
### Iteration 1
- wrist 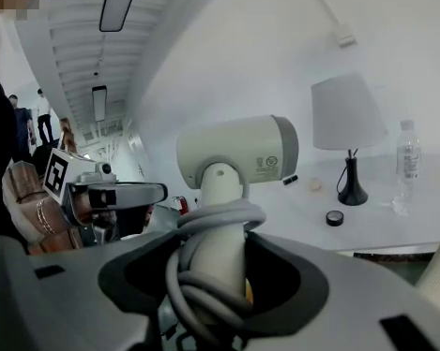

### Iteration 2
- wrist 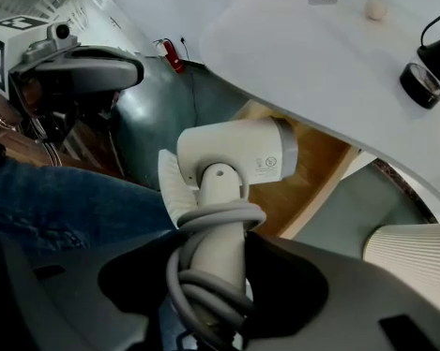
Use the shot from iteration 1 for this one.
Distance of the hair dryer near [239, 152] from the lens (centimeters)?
Around 13 centimetres
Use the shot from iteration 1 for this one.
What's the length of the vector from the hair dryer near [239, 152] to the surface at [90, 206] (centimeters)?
Around 21 centimetres
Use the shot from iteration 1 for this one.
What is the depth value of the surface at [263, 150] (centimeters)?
Around 13 centimetres
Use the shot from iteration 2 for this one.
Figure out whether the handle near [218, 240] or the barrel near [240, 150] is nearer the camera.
The handle
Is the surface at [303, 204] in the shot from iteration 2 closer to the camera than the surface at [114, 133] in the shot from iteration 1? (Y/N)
Y
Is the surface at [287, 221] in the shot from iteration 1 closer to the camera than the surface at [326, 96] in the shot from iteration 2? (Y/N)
N
